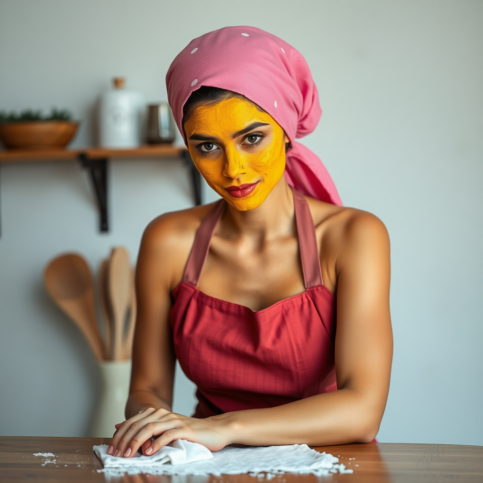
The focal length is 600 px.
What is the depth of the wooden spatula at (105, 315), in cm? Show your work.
Opposite edges: (102, 260), (107, 359)
True size parallel to the image plane: about 33.9 cm
Size in the image = sqrt((107 - 102)^2 + (359 - 260)^2) = 99 px
Depth = focal length * true size / size in the image = 600 * 33.9 / 99 = 205.5 cm
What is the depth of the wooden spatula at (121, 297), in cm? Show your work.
Opposite edges: (120, 247), (120, 360)
True size parallel to the image plane: about 38.0 cm
Size in the image = 360 - 247 = 113 px
Depth = focal length * true size / size in the image = 600 * 38.0 / 113 = 201.8 cm
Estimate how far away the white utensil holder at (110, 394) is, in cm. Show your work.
Opposite edges: (115, 361), (106, 437)
True size parallel to the image plane: about 25.3 cm
Size in the image = sqrt((115 - 106)^2 + (437 - 361)^2) = 77 px
Depth = focal length * true size / size in the image = 600 * 25.3 / 77 = 197.1 cm
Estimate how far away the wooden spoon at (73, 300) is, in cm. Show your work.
Opposite edges: (62, 254), (98, 360)
True size parallel to the image plane: about 39.3 cm
Size in the image = sqrt((98 - 62)^2 + (360 - 254)^2) = 112 px
Depth = focal length * true size / size in the image = 600 * 39.3 / 112 = 210.5 cm
